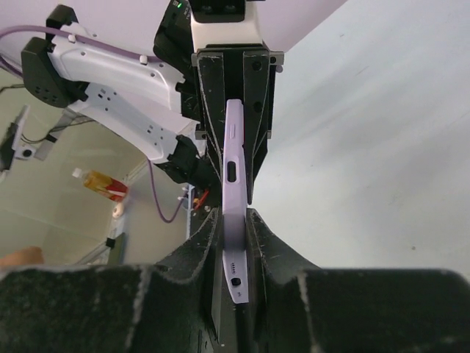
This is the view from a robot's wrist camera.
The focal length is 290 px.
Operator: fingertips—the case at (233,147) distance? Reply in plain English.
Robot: Measured from the fingertips, the case at (233,147) is 0.061 metres away.
